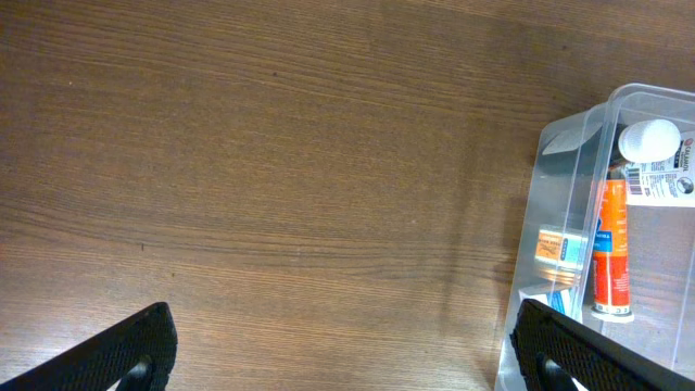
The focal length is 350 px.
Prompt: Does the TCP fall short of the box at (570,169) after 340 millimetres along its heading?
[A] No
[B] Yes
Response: A

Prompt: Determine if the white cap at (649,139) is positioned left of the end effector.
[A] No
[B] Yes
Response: A

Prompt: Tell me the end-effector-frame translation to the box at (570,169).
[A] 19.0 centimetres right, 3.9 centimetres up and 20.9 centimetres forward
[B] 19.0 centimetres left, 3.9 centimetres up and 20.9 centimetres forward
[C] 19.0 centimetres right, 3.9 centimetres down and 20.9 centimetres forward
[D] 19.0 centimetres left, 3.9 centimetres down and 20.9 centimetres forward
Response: C

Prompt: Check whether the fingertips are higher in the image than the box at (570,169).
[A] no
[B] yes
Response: A

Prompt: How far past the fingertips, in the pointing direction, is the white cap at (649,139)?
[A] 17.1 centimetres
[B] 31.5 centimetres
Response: A

